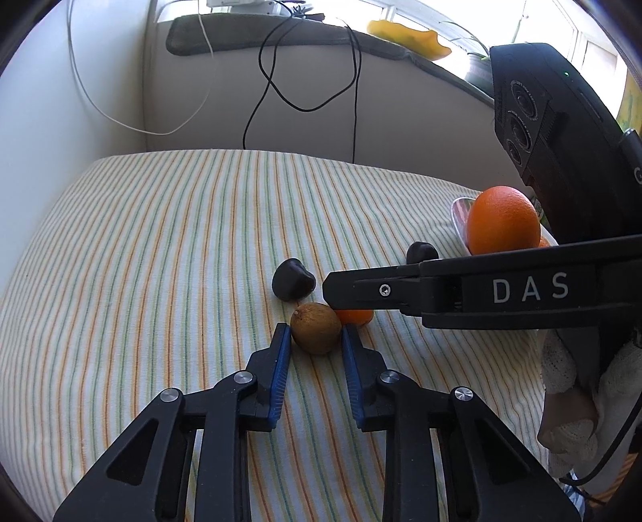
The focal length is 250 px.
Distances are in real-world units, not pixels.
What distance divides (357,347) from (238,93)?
0.434m

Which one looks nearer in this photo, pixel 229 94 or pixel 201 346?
pixel 201 346

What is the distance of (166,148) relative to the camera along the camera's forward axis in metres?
0.375

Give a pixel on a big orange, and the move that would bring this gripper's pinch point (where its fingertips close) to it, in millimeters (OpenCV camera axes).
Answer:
[504, 220], offset (125, -66, -3)

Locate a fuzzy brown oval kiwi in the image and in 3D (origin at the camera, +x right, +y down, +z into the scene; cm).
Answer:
(315, 327), at (0.0, 2.8, 11.4)

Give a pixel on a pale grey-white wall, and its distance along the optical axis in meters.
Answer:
[401,120], 0.423 meters

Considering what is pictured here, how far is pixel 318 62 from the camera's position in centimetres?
31.3

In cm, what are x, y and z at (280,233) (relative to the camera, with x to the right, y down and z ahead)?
(-2.6, -2.4, 17.7)

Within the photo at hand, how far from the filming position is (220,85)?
31.3 centimetres

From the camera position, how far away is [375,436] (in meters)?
0.098

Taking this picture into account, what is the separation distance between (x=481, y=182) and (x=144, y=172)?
775mm

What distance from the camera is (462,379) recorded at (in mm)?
126

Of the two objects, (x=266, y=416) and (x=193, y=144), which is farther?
(x=193, y=144)

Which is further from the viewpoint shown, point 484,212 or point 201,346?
point 484,212

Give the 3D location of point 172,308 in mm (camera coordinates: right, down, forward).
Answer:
(-81, 23, 121)

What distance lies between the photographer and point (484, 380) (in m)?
0.126

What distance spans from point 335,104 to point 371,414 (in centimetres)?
47.2

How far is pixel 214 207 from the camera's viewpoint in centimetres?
18.0

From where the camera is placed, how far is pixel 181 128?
355 mm

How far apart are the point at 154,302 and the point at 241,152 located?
0.641 feet

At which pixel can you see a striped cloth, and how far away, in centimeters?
[168,249], 14.5 centimeters
